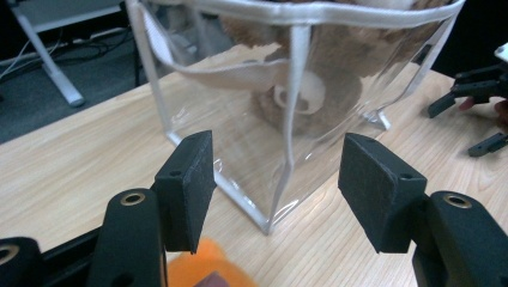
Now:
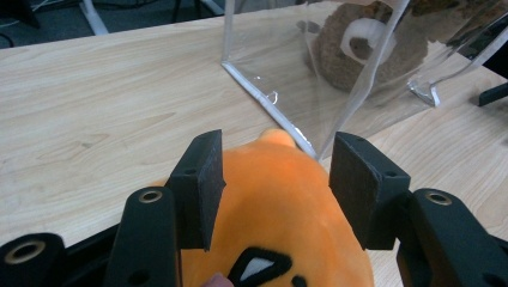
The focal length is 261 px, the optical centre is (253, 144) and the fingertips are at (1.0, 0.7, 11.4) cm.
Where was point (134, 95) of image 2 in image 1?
[76, 194]
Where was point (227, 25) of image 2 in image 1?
[155, 92]
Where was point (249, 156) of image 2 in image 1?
out of view
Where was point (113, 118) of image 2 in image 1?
[54, 229]
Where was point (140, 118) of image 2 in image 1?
[83, 222]
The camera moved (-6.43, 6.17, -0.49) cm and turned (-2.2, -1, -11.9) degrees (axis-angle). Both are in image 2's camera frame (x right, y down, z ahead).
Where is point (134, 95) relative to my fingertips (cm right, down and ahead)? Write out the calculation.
Same point in image 1: (76, 194)
Lens distortion: small
Corrected for the turn = (76, 194) rotated by (2.2, 1, 11.9) degrees = (78, 147)
Shift in x = 78 - 134 = -56 px
Pixels from centre = 78 - 253 = -175 px
Depth = (focal length · move right - pixels from centre · move ahead) / shift = (261 · (-6.43) - (-175) · (-0.49)) / (-56) = (-1678.23 - 85.75) / (-56) = -1763.98 / (-56) = 31.5 cm
Right of the camera = (x - centre x) · depth / focal length = (134 - 253) · 31.5 / 261 = -14.4 cm
Down from the camera = (y - centre y) · depth / focal length = (95 - 144) · 31.5 / 261 = -5.9 cm
Offset = (right, down, depth) - fingertips = (-14.4, -5.9, 31.5) - (1.0, 0.7, 11.4) = (-15.4, -6.6, 20.1) cm
Is that point where the fingertips would close? no
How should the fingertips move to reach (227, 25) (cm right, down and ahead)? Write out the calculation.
Same point in image 1: (155, 92)
Lens distortion: small
Corrected for the turn = (155, 92) rotated by (2.2, 1, 11.9) degrees = (173, 63)
Shift in x = 173 - 227 = -54 px
Pixels from centre = 173 - 253 = -80 px
Depth = (focal length · move right - pixels from centre · move ahead) / shift = (261 · (-6.43) - (-80) · (-0.49)) / (-54) = (-1678.23 - 39.2) / (-54) = -1717.43 / (-54) = 31.8 cm
Right of the camera = (x - centre x) · depth / focal length = (227 - 253) · 31.8 / 261 = -3.2 cm
Down from the camera = (y - centre y) · depth / focal length = (25 - 144) · 31.8 / 261 = -14.5 cm
Offset = (right, down, depth) - fingertips = (-3.2, -14.5, 31.8) - (1.0, 0.7, 11.4) = (-4.2, -15.2, 20.4) cm
Is that point where the fingertips would close? no
